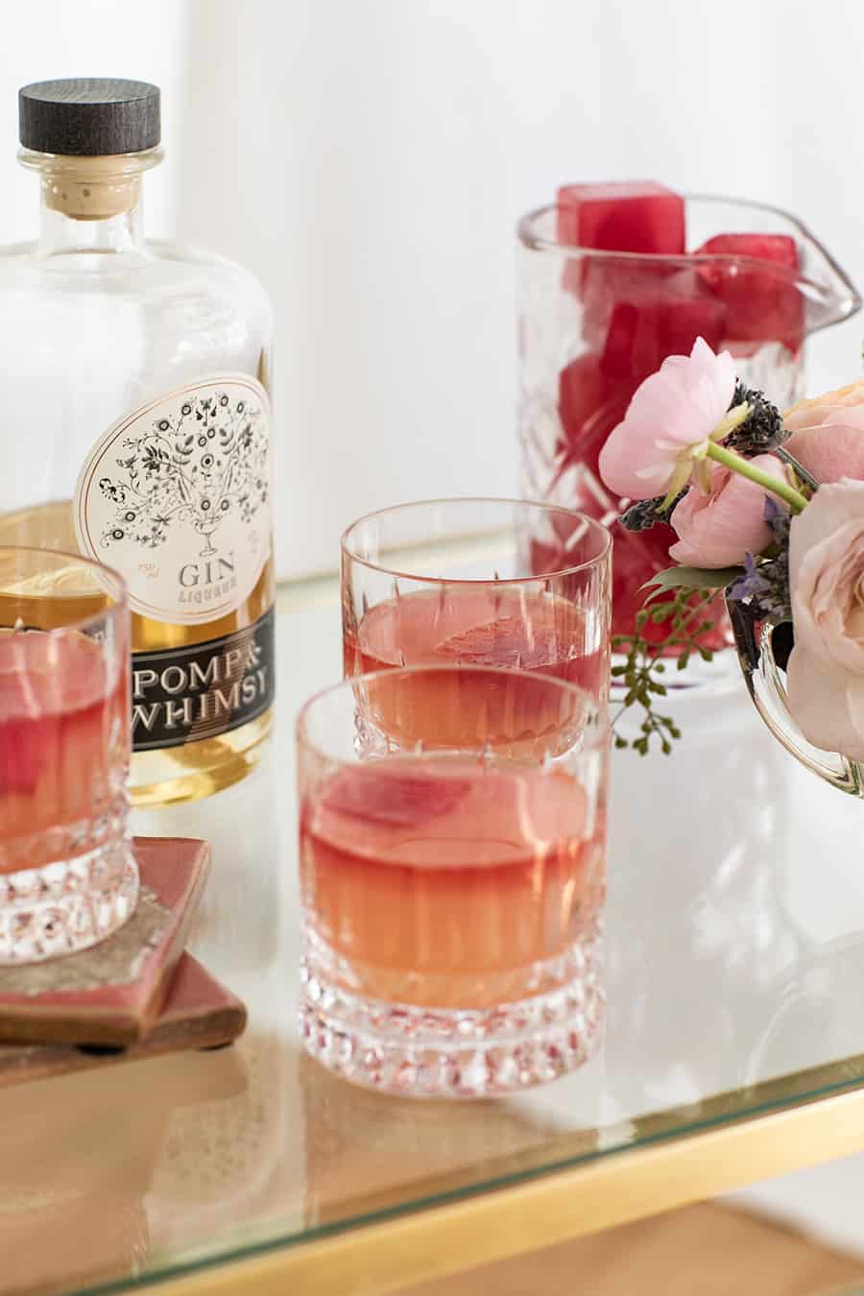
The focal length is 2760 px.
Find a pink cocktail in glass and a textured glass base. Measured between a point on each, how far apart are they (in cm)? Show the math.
Pink cocktail in glass: pixel (449, 884), depth ≈ 66.9 cm
Textured glass base: pixel (456, 1034), depth ≈ 68.8 cm
Offset in the image plane ≈ 3.9 cm
Depth offset = 68.8 − 66.9 = 1.9 cm
Distance = √(offset in the image plane² + depth offset²) = √(3.9² + 1.9²) = 4.3 cm
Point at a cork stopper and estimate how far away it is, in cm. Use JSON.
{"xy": [89, 141], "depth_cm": 76.7}
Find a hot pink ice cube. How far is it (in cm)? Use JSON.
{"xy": [660, 325], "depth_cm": 88.5}
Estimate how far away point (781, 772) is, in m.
0.894
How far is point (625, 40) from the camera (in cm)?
106.8
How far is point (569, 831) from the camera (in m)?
0.681
